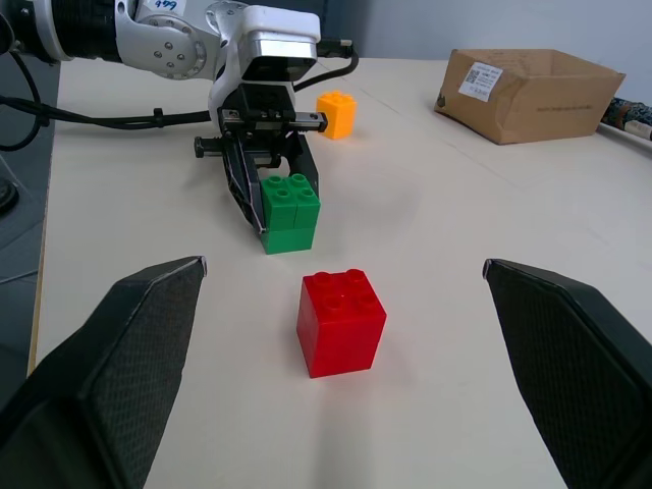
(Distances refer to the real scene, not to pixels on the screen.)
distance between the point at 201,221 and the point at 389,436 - 17.9 cm
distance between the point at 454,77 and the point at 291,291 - 44.0 cm
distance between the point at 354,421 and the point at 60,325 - 14.6 cm
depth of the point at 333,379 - 18.7 cm
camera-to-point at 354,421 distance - 17.1 cm
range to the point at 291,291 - 23.2 cm
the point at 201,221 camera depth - 27.2 cm
